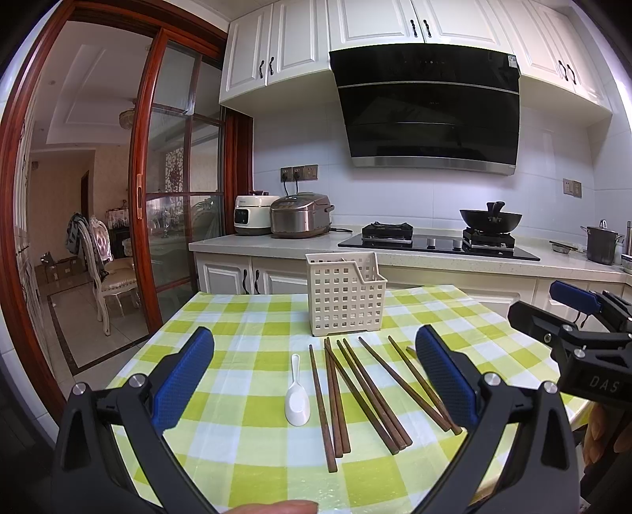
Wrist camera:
Would the black wok be on the right or left hand side of a person looking over the camera's shoulder?
=> right
If the robot shifts sideways to the camera's right, does it go toward or away from the black wok?
=> toward
